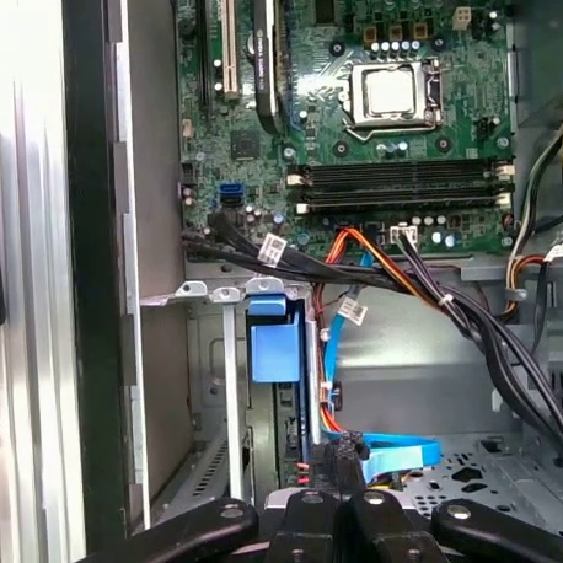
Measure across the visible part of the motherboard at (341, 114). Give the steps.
Actual size ~ 24.4 cm
Opposite edges: (180, 114), (509, 114)
Apparent size = 509 - 180 = 329 px
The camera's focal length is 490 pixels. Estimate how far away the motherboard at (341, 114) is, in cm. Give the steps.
Depth = focal length * actual size / apparent size = 490 * 24.4 / 329 = 36.3 cm
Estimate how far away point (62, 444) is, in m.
0.394
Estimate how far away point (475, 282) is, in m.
0.368
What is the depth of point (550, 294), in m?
0.297
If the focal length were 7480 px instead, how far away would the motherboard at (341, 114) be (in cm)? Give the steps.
Depth = focal length * actual size / apparent size = 7480 * 24.4 / 329 = 554.7 cm
